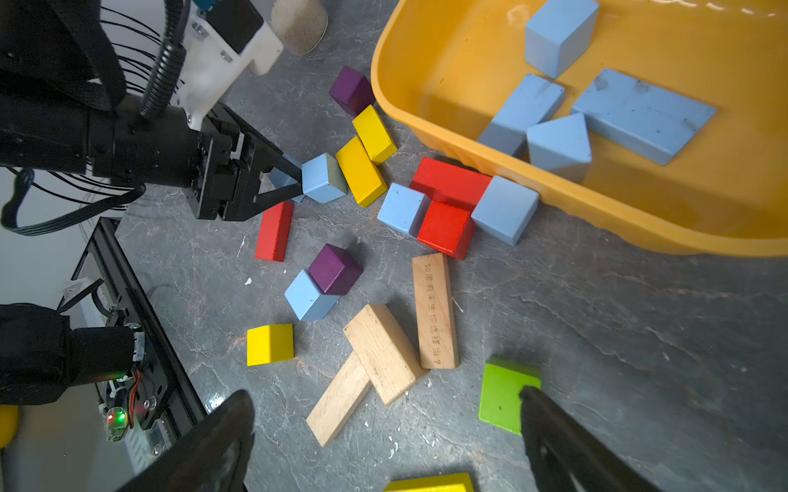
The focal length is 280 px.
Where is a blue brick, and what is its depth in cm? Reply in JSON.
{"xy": [505, 210], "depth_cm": 17.3}
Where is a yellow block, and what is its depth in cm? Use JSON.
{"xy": [362, 175], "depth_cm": 24.9}
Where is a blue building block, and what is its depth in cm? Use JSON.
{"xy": [636, 113], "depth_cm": 16.0}
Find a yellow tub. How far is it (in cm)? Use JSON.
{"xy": [710, 203], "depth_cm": 15.0}
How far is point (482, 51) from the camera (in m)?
0.23
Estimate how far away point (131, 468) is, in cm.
33.8
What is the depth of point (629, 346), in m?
0.16
